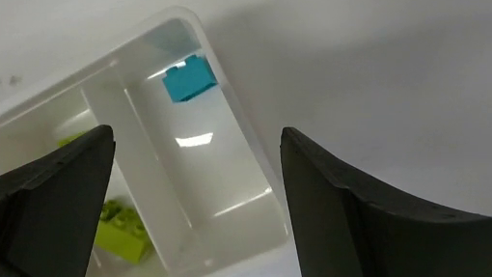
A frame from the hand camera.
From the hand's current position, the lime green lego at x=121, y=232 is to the left.
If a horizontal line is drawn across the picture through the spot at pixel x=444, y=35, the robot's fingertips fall below it.
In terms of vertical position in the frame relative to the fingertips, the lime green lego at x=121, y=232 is further down.
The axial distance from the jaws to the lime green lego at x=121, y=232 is 0.013 metres.
